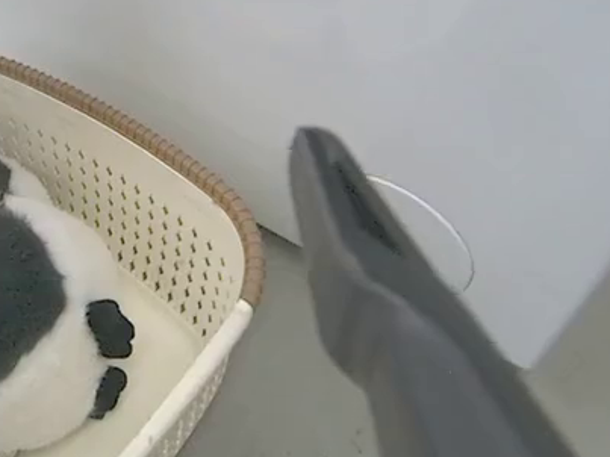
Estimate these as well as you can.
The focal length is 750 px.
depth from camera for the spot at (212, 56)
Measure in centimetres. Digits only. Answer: 46.2
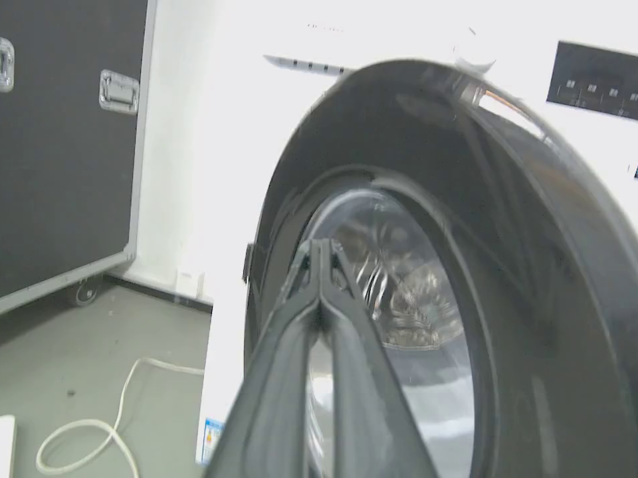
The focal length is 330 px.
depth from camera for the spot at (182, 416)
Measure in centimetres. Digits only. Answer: 77.0
